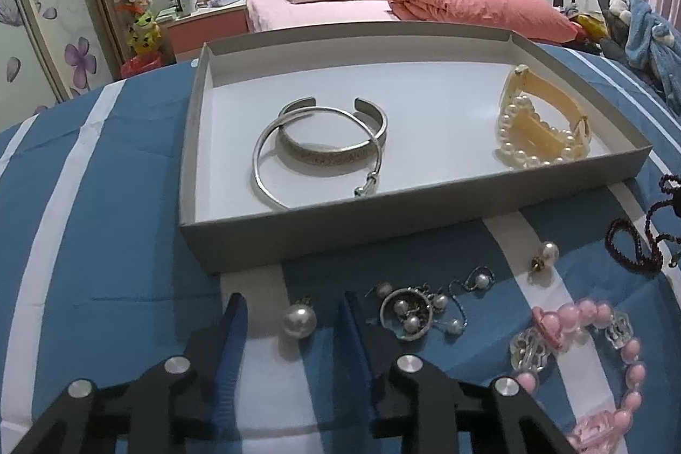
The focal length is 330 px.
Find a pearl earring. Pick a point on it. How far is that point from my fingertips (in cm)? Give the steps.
Where the fingertips would meet: at (293, 308), depth ~ 13.1 cm
Pearl earring: at (298, 321), depth ~ 11.8 cm
Forward = object depth - fingertip depth = 11.8 - 13.1 = -1.3 cm
Right of the fingertips ~ 0.2 cm
Down from the fingertips ~ 0.2 cm
Distance = sqrt(forward**2 + right**2 + down**2) = sqrt((-1.3)**2 + 0.2**2 + 0.2**2) = 1.3 cm
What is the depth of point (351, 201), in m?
0.12
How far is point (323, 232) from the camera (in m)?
0.13
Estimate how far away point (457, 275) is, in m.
0.13
